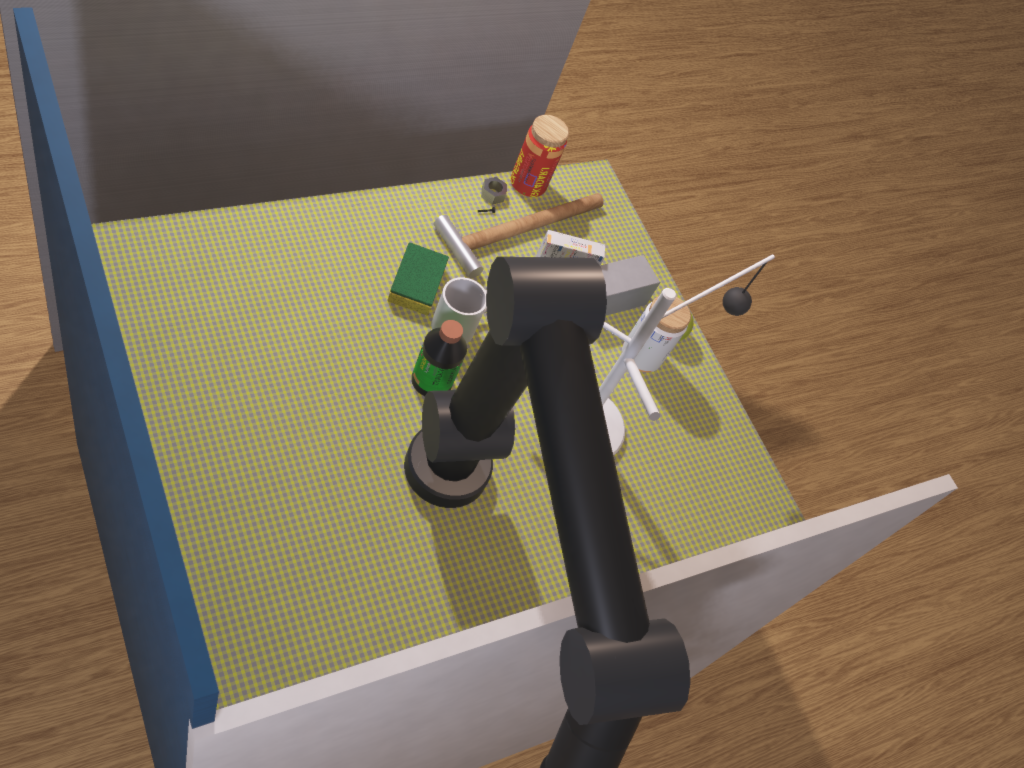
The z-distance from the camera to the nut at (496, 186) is 1.8 meters.
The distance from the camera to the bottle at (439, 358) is 1.4 meters.
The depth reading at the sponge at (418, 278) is 1.6 meters.
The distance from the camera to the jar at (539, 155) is 1.7 meters.
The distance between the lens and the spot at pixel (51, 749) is 1.7 meters.
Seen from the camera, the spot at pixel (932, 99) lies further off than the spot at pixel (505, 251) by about 1.7 meters.
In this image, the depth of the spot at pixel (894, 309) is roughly 2.9 meters.
